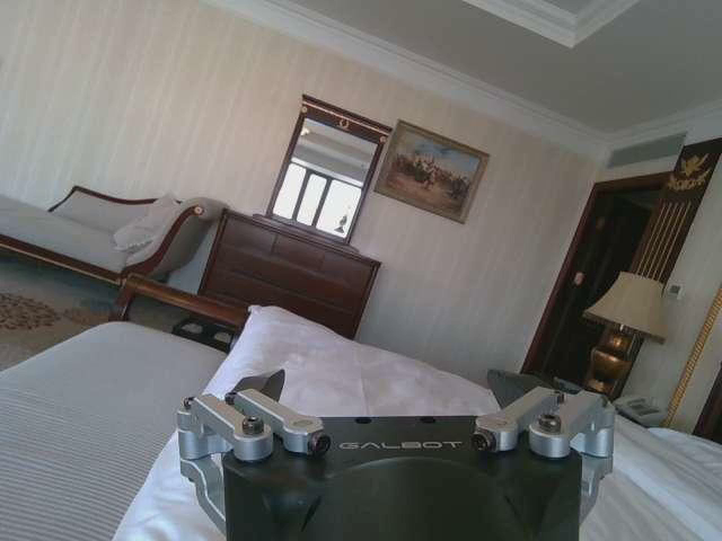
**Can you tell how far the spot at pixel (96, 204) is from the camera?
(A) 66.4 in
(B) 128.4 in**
B

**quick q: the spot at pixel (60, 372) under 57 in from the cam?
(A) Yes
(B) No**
A

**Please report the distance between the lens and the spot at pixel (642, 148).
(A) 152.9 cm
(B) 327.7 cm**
B

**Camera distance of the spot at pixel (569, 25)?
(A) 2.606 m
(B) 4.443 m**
A

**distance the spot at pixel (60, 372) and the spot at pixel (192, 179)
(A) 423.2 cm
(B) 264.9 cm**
B

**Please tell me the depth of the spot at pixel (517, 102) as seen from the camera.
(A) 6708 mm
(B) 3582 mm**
B

